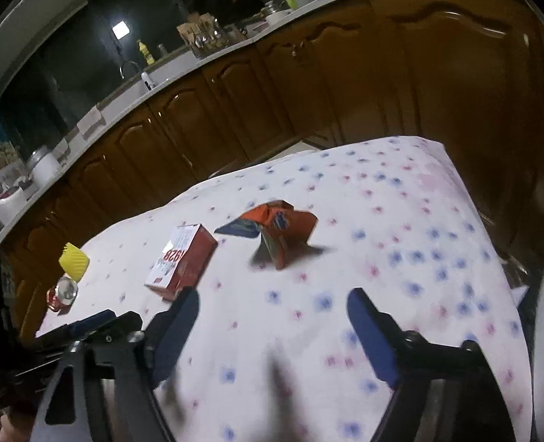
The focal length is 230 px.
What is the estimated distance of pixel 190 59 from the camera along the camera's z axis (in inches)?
52.59

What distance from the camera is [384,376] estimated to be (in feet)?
0.202

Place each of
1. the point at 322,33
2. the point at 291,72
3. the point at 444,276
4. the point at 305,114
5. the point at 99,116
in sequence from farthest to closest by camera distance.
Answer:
the point at 99,116
the point at 305,114
the point at 291,72
the point at 322,33
the point at 444,276

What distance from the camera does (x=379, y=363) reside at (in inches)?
2.65

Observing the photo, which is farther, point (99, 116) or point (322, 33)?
point (99, 116)

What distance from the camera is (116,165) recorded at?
3.665ft

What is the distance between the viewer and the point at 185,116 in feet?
3.798

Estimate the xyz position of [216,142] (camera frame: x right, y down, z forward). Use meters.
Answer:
(-0.330, -0.470, 1.302)

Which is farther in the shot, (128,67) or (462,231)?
(128,67)

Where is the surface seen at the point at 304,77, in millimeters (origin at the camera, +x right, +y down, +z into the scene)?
(150, -672, 927)

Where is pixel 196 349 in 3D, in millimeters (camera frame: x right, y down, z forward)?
(-65, 110, 169)

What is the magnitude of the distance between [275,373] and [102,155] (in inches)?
57.04

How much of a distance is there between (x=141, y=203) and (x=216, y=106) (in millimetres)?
746

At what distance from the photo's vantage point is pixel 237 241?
9.77 inches

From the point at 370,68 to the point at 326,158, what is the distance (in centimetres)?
54.4

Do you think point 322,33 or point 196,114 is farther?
point 196,114

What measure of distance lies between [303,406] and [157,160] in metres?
1.389

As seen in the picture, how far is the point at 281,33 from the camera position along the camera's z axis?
2.611 feet

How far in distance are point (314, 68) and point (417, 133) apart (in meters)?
0.517

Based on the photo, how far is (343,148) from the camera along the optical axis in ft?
0.973

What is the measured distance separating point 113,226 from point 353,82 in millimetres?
884

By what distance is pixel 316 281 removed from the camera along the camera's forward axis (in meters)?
0.174

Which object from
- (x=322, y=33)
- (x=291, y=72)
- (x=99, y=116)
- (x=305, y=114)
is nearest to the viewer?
(x=322, y=33)
